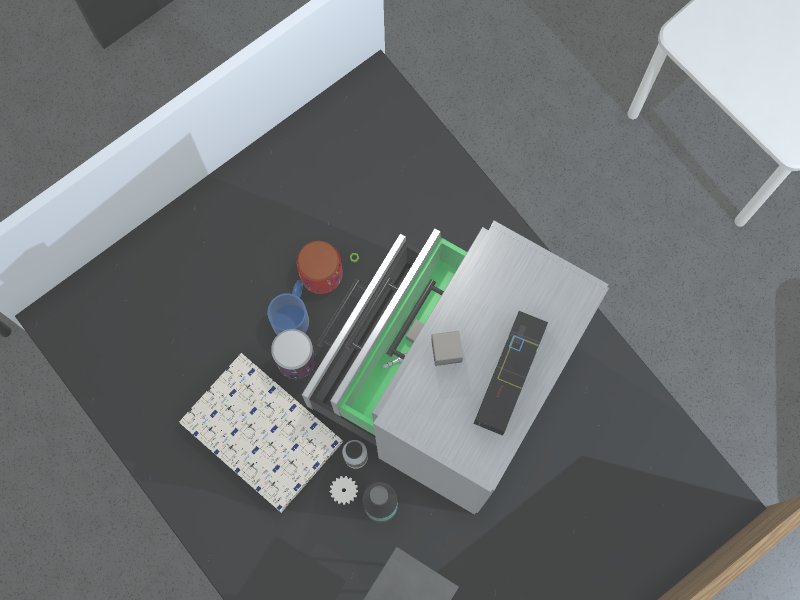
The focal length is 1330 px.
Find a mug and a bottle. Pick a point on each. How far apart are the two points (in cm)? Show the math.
Mug: at (289, 311), depth ≈ 250.6 cm
Bottle: at (380, 502), depth ≈ 219.9 cm
Gap in the image plane ≈ 35.9 cm
Depth gap = 250.6 - 219.9 = 30.7 cm
Distance = √(gap in the image plane² + depth gap²) = √(35.9² + 30.7²) = 47.2 cm
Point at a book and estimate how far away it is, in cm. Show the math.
Position in the image: (261, 432)
Edge pixels: (210, 387), (312, 476)
Size in the image = √((312 - 210)² + (476 - 387)²) = 135 px
Real size ≈ 25.0 cm
Depth = focal length · real size / size in the image = 1330 · 25.0 / 135 = 246.3 cm
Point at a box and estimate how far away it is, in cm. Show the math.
Position in the image: (510, 373)
Edge pixels: (488, 429), (533, 316)
Size in the image = √((533 - 488)² + (429 - 316)²) = 122 px
Real size ≈ 18.4 cm
Depth = focal length · real size / size in the image = 1330 · 18.4 / 122 = 200.6 cm
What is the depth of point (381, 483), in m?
2.291
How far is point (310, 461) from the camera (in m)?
2.420
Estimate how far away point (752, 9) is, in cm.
293.1
